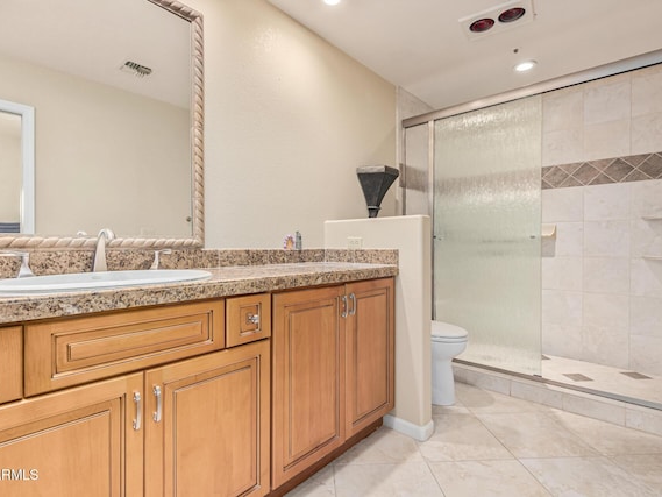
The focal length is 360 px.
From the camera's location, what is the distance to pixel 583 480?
150 centimetres

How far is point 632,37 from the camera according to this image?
7.53 feet

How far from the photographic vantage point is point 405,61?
2.62m

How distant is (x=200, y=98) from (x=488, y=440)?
2.15 metres

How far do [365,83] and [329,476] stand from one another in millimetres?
2508

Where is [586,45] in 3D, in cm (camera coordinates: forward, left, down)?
(240, -168, -133)

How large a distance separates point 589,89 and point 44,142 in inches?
142

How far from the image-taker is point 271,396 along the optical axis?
1247 millimetres

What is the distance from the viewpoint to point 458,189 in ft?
8.41

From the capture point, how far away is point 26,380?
738 mm

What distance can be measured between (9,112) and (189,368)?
1.04m

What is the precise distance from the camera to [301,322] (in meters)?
1.37

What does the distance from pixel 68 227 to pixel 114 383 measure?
72 cm

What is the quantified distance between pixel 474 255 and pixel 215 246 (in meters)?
1.71

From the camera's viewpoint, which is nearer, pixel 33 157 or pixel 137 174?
pixel 33 157

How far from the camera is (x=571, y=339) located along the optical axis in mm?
2976

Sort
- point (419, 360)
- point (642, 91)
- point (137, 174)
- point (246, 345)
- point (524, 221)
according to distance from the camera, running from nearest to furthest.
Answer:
1. point (246, 345)
2. point (137, 174)
3. point (419, 360)
4. point (524, 221)
5. point (642, 91)

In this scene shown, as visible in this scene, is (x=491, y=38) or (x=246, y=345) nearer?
(x=246, y=345)

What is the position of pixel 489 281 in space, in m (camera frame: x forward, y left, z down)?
(2.43, -1.06, 0.22)

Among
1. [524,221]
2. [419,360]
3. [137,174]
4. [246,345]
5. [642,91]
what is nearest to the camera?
[246,345]

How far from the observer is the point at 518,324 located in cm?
233

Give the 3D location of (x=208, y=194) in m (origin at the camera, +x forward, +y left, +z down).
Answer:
(1.70, 0.58, -0.25)

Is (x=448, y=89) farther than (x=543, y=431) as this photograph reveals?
Yes
